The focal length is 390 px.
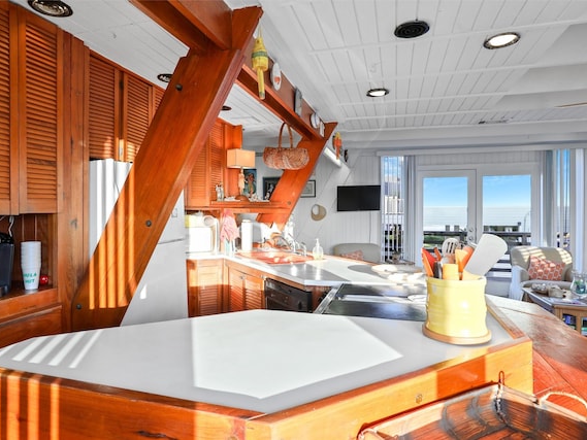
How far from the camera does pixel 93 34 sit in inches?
85.4

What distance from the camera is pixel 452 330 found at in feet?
3.41

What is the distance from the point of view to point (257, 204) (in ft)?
13.4

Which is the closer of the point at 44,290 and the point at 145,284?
the point at 44,290

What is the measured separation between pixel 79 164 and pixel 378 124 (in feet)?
12.1

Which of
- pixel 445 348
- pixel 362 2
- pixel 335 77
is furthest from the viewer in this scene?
pixel 335 77

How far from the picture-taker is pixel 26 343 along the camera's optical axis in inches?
40.8

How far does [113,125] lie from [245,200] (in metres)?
1.70

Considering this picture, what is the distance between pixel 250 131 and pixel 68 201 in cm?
309

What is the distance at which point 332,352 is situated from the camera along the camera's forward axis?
3.17 ft

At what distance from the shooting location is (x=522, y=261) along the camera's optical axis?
5.35 meters

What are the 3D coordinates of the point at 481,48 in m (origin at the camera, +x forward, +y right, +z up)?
(2.50, 1.18, 1.08)

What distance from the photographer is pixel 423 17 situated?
6.79 feet

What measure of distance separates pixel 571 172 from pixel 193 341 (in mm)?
6902

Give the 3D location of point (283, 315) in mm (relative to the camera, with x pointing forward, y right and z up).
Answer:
(1309, -36, -321)

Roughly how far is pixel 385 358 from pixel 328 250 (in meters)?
5.92

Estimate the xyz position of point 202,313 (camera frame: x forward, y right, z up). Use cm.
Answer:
(370, -87, -90)

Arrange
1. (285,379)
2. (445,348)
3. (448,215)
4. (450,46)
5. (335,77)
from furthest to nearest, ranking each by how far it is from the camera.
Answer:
(448,215), (335,77), (450,46), (445,348), (285,379)

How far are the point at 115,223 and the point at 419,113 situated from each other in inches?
135

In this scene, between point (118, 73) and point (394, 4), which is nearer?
point (394, 4)

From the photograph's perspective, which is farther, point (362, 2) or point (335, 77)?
point (335, 77)

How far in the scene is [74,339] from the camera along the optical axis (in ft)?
3.50

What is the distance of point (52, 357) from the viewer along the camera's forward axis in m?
0.93
